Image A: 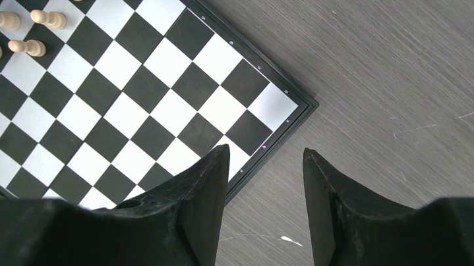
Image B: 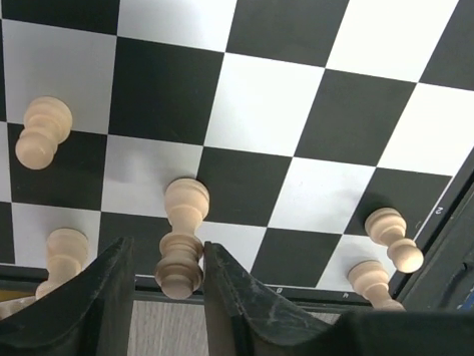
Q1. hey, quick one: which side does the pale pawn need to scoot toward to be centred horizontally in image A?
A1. Right

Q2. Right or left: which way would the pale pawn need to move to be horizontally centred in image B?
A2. Left

